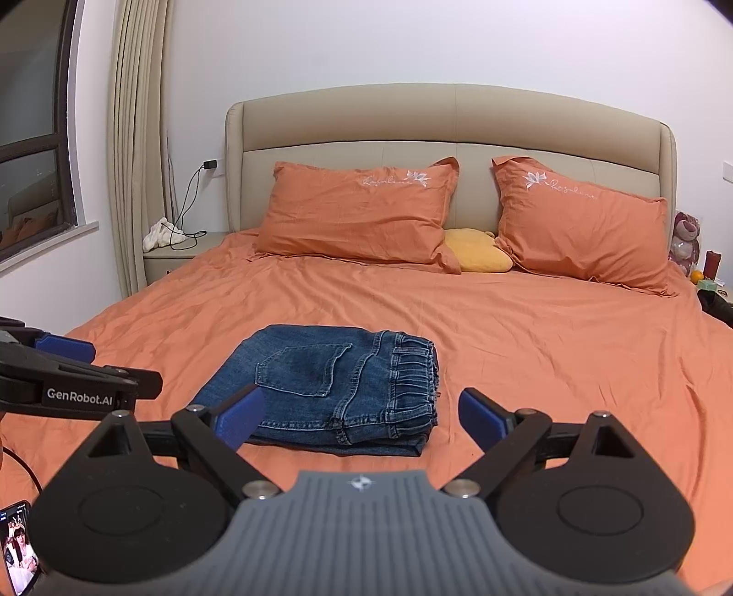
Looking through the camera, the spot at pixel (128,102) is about 1.317 meters away.
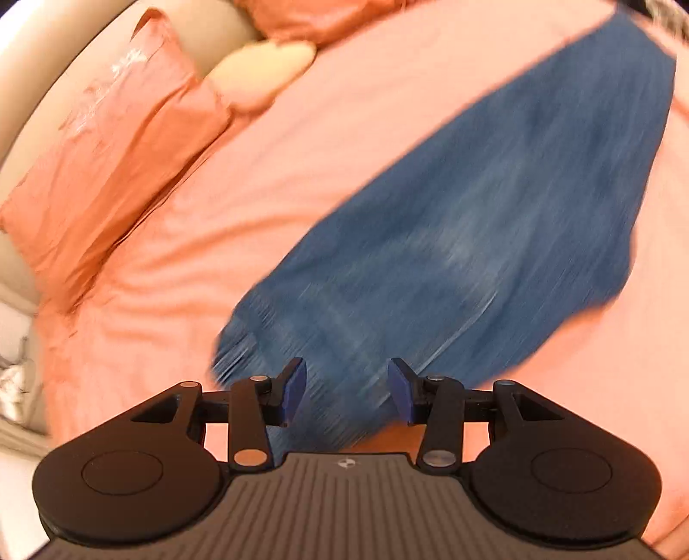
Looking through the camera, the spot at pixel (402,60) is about 0.450 meters away.
